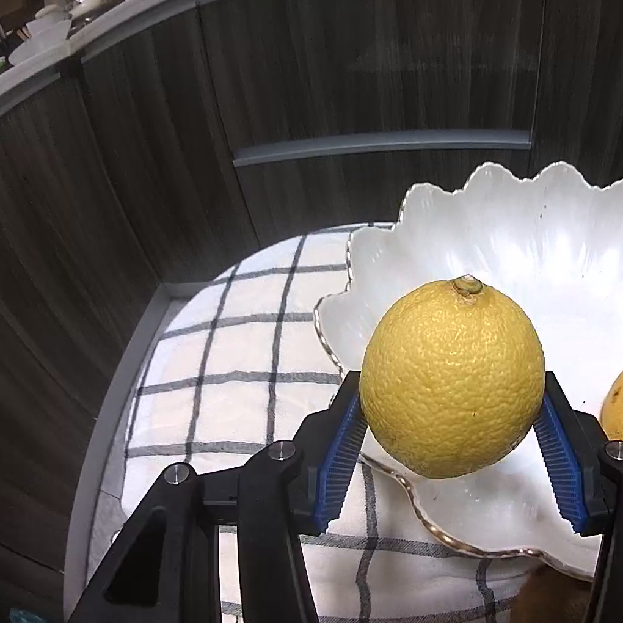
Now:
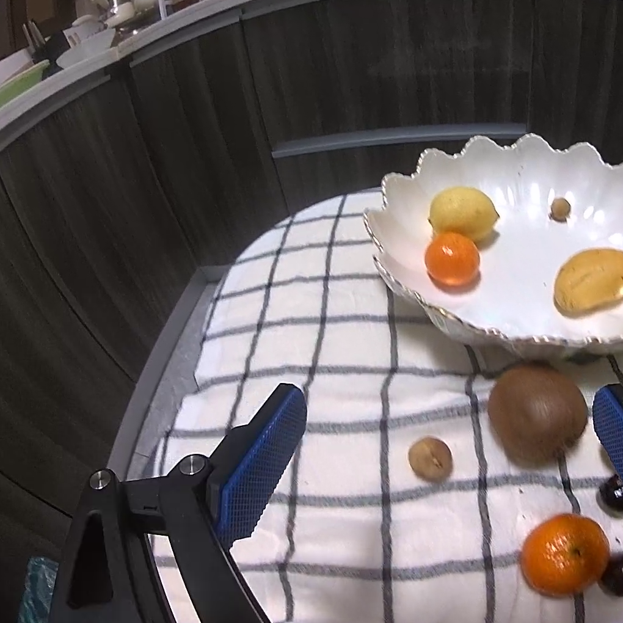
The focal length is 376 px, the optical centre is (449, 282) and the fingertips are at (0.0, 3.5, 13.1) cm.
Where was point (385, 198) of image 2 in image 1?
[350, 265]
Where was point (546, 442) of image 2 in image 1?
out of view
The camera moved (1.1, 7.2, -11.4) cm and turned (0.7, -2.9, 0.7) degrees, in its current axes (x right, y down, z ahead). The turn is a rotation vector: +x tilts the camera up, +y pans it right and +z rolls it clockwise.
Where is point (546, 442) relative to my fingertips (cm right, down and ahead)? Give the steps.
Match in image 1: out of view, so can't triangulate
Estimated depth ~ 19.0 cm
Right of the camera ~ 5.4 cm
Down from the camera ~ 8.8 cm
From the fingertips = (right, down, depth) - fingertips = (5.4, 8.8, 19.0) - (0.0, 3.5, 13.1) = (5.4, 5.3, 5.9) cm
Would the fingertips close on that exact spot? no
